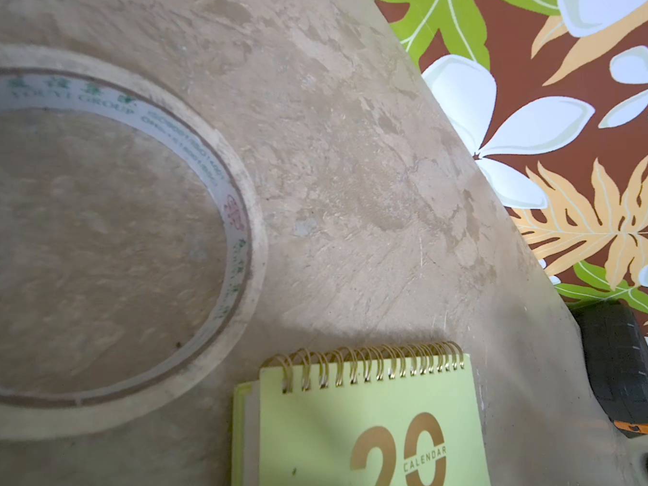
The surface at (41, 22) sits 10.1 cm from the camera.
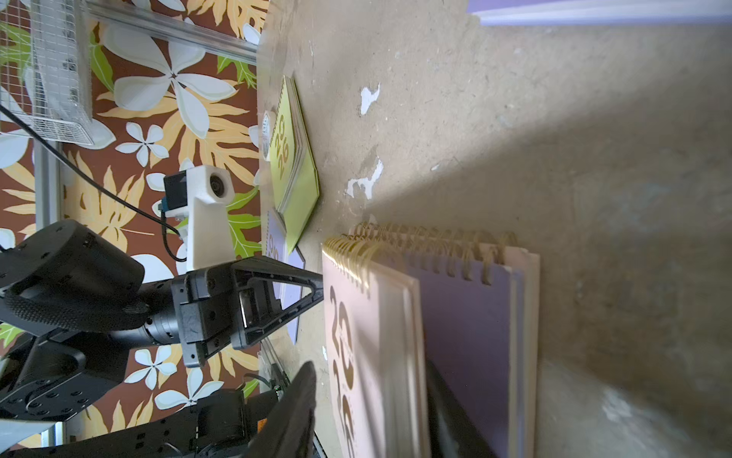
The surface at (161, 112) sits 63.8 cm from the camera.
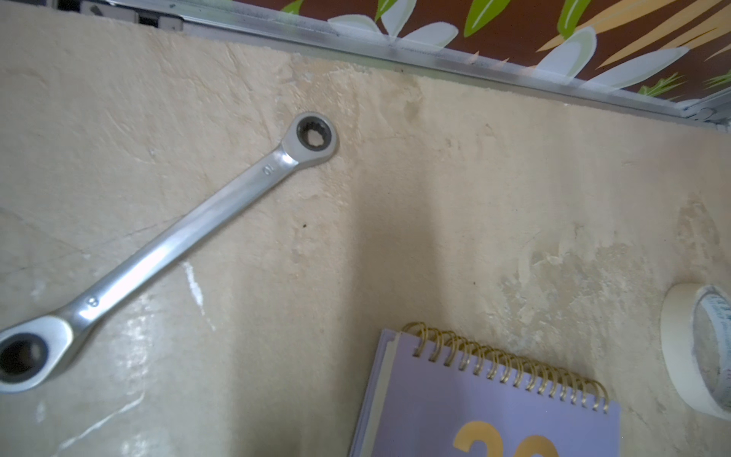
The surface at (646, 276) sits 18.3 cm from the camera.
